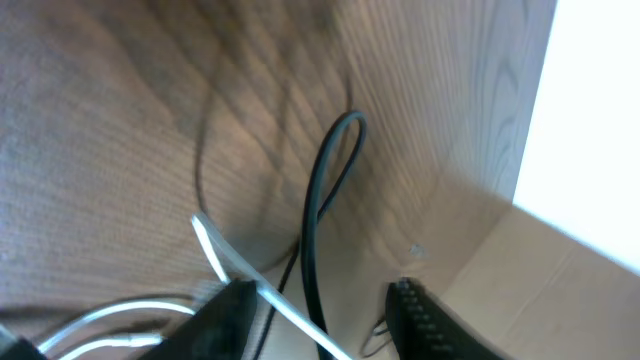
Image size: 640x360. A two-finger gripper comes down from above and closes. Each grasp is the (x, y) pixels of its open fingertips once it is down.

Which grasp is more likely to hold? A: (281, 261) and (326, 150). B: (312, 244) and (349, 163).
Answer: A

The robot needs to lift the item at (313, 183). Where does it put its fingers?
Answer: [[289, 250], [324, 163]]

